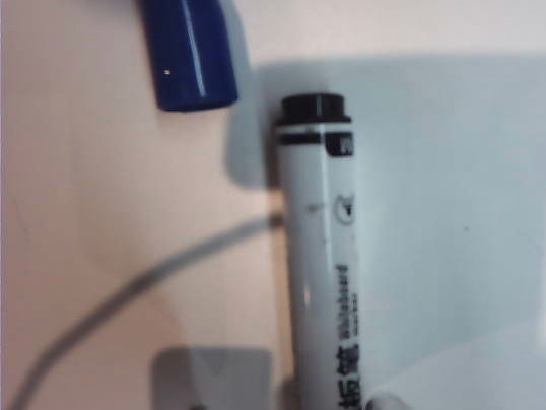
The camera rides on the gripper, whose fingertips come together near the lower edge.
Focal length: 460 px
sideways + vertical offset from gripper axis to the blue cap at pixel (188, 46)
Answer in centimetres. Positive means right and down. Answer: -1.9, -6.5
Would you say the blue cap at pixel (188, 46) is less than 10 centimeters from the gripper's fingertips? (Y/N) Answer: Y.
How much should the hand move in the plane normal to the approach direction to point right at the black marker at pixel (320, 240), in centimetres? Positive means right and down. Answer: 0.6, -3.1
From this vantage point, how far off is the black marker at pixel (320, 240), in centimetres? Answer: 9.4
